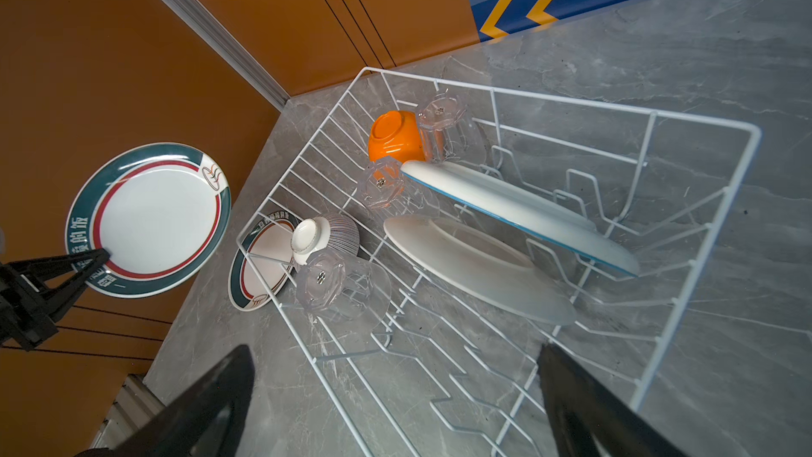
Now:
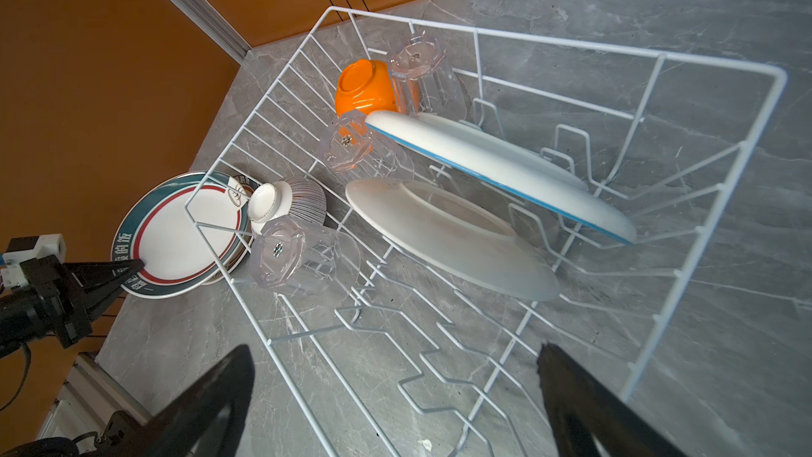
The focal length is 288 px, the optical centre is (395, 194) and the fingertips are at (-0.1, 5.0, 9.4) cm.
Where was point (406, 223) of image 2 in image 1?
[436, 254]
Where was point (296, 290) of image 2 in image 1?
[335, 315]
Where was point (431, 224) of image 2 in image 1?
[458, 255]
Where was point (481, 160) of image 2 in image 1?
[498, 204]
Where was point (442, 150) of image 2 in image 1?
[464, 194]
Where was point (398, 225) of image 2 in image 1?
[429, 256]
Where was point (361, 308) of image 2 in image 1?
[392, 334]
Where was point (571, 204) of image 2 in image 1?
[579, 242]
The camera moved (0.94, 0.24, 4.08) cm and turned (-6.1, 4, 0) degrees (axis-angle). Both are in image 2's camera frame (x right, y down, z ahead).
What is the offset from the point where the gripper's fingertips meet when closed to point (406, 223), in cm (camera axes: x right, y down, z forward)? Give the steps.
In image 1: (436, 254)
Lens distortion: small
Without the rotation = (436, 254) rotated by (6.1, -4, 0) degrees = (415, 222)
Disparity in x = 415 - 406 = 9 px, too small to triangulate
Estimated depth: about 16.8 cm
Right of the camera = (x - centre x) * depth / focal length = (406 - 395) * 16.8 / 288 = 0.6 cm
Down from the camera = (y - centre y) * depth / focal length = (223 - 194) * 16.8 / 288 = 1.7 cm
From the fingertips = (right, down, depth) - fingertips = (0.6, 1.7, 16.8) - (-0.1, 5.0, 9.4) = (0.7, -3.3, 7.4) cm
If I closed now, would that point be between the fingertips? no
